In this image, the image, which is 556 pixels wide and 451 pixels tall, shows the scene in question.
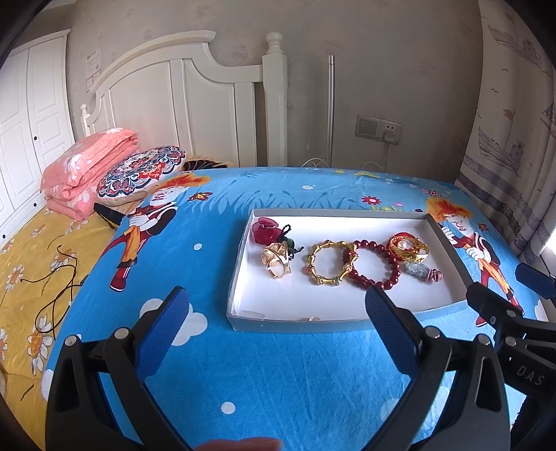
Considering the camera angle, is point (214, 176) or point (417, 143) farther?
point (417, 143)

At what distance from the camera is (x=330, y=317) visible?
20.3 cm

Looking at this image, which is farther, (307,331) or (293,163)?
(293,163)

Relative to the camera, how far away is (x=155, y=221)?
33.9 cm

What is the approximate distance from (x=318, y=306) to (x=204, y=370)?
0.439 feet

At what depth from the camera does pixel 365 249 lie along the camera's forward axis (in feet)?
0.900

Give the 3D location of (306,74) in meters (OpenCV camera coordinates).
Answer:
(0.107, -0.560, 0.628)

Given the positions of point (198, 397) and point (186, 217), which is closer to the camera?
point (198, 397)

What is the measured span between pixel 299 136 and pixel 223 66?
1.453 ft

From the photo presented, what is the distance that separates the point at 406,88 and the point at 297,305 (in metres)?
0.802

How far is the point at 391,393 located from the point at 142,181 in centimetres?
73.3

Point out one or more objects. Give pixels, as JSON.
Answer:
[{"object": "yellow sheet", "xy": [31, 257]}, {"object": "pink ring", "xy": [434, 275]}, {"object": "dark red bead bracelet", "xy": [374, 265]}, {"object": "thin cord", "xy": [64, 294]}, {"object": "gold ring ornament", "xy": [278, 261]}, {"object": "gold link bracelet", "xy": [330, 261]}]

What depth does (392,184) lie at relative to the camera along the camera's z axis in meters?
0.441

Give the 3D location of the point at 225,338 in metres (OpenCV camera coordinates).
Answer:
(-0.052, 0.109, 0.189)

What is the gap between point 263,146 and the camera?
0.822 metres

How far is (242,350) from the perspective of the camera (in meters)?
0.179

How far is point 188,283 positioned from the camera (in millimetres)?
241

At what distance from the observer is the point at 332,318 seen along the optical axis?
7.95 inches
